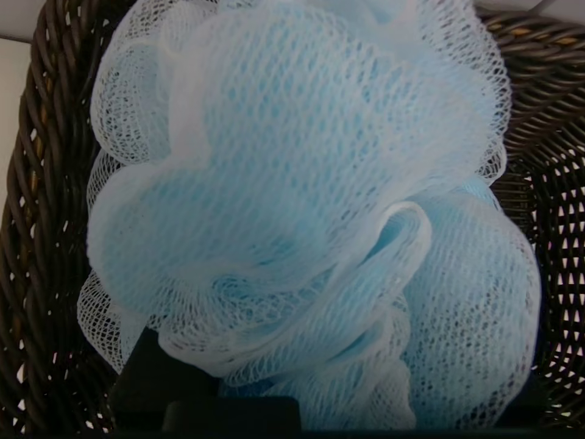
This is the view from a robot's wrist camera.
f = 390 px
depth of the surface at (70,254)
13.7 cm
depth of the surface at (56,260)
13.1 cm
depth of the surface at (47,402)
12.2 cm
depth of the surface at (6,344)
11.5 cm
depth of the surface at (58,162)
13.0 cm
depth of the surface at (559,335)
24.1 cm
